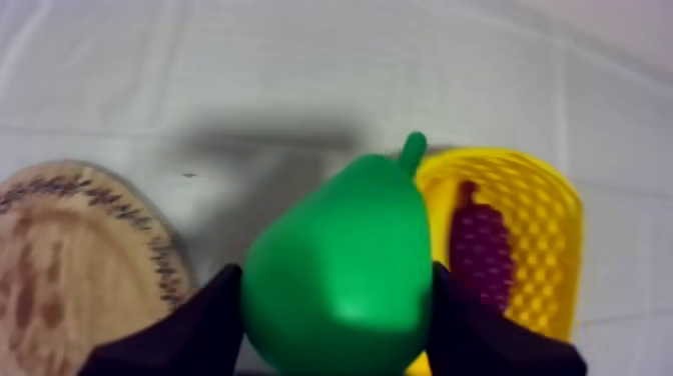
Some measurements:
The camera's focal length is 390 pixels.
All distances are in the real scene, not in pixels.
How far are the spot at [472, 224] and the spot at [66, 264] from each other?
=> 379 millimetres
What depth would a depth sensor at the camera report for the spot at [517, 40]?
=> 409 millimetres
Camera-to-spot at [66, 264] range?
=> 296 millimetres
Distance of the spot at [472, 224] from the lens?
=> 326 millimetres
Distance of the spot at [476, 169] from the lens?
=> 313 millimetres
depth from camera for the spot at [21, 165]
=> 295 millimetres
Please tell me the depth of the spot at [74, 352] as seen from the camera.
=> 287 millimetres
